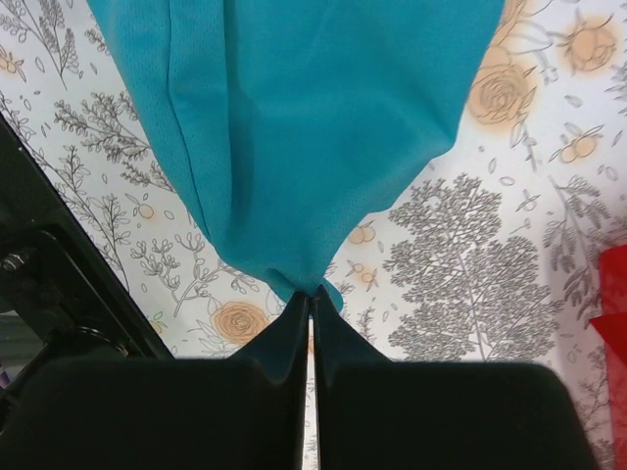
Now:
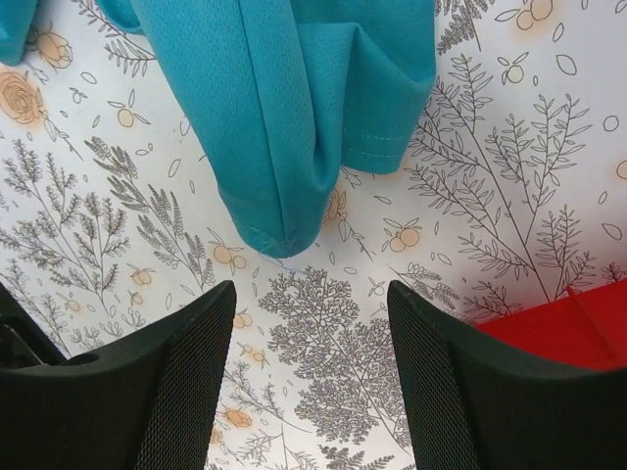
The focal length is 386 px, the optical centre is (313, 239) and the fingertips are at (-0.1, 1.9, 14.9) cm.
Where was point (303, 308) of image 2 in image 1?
[439, 223]
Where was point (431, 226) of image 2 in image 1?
[612, 136]
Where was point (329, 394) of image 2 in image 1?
[434, 318]
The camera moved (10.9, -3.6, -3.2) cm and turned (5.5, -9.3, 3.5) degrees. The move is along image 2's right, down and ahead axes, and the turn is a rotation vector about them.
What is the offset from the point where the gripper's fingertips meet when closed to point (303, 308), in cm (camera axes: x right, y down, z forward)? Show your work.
Same point in image 1: (439, 223)
Lens distortion: small
Corrected for the turn = (439, 223) rotated by (-5.5, 9.3, -3.5) degrees = (513, 250)
Shift in x = 513 − 303 = 210 px
Pixels from centre = 513 − 313 = 200 px
Depth = (focal length × move right − pixels from centre × move ahead) / shift = (386 × 10.9 − 200 × (-3.2)) / 210 = (4207.4 − (-640)) / 210 = 4847.4 / 210 = 23.1 cm
Right of the camera = (x − centre x) × depth / focal length = (303 − 313) × 23.1 / 386 = -0.6 cm
Down from the camera = (y − centre y) × depth / focal length = (308 − 239) × 23.1 / 386 = 4.1 cm
From the fingertips = (right, down, depth) − fingertips = (-0.6, 4.1, 23.1) − (-0.1, 1.9, 14.9) = (-0.5, 2.2, 8.2) cm
Is that point where the fingertips would close? no
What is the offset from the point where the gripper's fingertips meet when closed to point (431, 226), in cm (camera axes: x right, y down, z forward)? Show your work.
Same point in image 1: (612, 136)
Lens distortion: small
Corrected for the turn = (612, 136) rotated by (-5.5, 9.3, -3.5) degrees = (711, 140)
Shift in x = 711 − 431 = 280 px
Pixels from centre = 711 − 313 = 398 px
Depth = (focal length × move right − pixels from centre × move ahead) / shift = (386 × 10.9 − 398 × (-3.2)) / 280 = (4207.4 − (-1273.6)) / 280 = 5481 / 280 = 19.6 cm
Right of the camera = (x − centre x) × depth / focal length = (431 − 313) × 19.6 / 386 = 6.0 cm
Down from the camera = (y − centre y) × depth / focal length = (226 − 239) × 19.6 / 386 = -0.7 cm
From the fingertips = (right, down, depth) − fingertips = (6.0, -0.7, 19.6) − (-0.1, 1.9, 14.9) = (6.1, -2.6, 4.7) cm
Is that point where the fingertips would close? no
